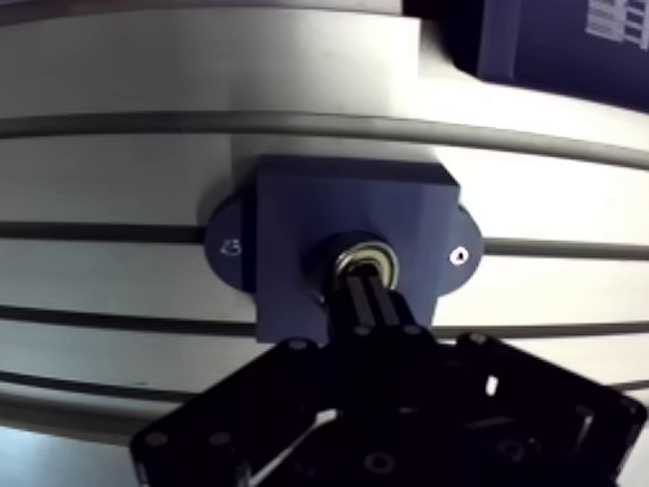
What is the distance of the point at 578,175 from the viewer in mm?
207

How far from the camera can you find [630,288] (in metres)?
0.24

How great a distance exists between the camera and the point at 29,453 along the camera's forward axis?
0.26 m

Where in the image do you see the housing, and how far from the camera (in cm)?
(349,207), 18.2 cm

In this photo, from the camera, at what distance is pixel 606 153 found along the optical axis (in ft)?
0.68

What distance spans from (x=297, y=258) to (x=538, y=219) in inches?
4.50

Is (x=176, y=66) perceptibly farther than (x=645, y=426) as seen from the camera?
No

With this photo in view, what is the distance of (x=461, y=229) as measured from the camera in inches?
8.07

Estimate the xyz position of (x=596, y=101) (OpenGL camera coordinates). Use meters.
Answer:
(0.102, 0.052, -0.159)

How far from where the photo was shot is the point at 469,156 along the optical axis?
200 mm

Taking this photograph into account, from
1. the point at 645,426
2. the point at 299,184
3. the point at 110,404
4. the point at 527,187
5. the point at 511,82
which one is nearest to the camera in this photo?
the point at 511,82

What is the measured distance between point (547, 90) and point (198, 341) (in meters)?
0.19

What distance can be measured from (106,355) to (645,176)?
0.953 ft

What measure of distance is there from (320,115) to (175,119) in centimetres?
5.9

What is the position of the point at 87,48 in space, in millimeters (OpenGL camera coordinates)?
(-91, 77, -168)

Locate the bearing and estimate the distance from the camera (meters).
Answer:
(362,258), 0.181 meters

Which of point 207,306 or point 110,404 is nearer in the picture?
point 207,306

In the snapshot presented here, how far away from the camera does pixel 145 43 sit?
6.68 inches

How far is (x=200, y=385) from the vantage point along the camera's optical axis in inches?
9.84
